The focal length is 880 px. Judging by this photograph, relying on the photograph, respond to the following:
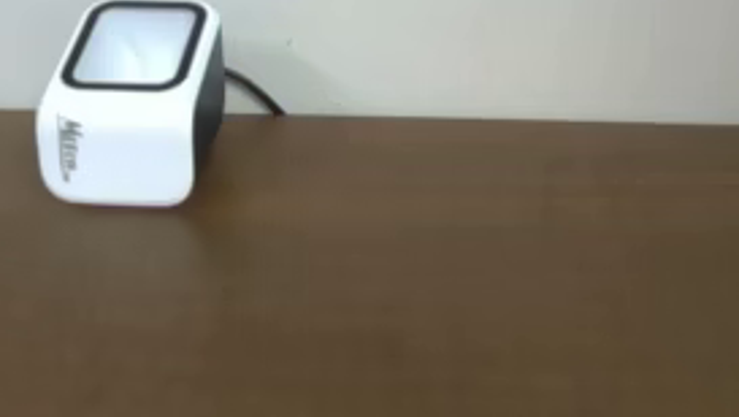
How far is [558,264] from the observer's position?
45.7 cm

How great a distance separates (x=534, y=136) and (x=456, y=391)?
0.277 meters

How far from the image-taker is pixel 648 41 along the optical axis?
1.966 ft

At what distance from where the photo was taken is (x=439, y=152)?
576 millimetres

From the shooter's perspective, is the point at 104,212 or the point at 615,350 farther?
the point at 104,212

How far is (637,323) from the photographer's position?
41.0 cm

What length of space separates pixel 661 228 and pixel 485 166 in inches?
4.74

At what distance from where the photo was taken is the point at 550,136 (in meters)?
0.603

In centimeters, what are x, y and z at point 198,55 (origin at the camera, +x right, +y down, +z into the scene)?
(-10.0, -9.0, 52.1)

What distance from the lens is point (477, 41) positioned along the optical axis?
0.606m

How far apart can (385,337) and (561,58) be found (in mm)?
291

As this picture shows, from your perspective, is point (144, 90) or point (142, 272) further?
point (144, 90)

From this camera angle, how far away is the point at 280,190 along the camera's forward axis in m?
0.529

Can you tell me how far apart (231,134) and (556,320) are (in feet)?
0.939

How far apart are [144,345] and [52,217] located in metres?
0.143

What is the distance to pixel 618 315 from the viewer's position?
41.7 cm

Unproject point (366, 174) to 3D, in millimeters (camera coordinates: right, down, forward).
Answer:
(-1, -21, 552)

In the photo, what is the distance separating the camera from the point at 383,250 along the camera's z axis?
471 mm

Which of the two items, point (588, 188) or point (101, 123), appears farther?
point (588, 188)

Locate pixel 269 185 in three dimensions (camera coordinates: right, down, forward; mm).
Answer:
(-60, -14, 536)

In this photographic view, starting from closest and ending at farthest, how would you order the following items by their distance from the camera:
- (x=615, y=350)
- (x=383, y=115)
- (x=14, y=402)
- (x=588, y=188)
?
(x=14, y=402) → (x=615, y=350) → (x=588, y=188) → (x=383, y=115)

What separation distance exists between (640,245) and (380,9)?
24.3cm

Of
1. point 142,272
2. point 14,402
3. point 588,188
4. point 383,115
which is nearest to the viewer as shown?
point 14,402
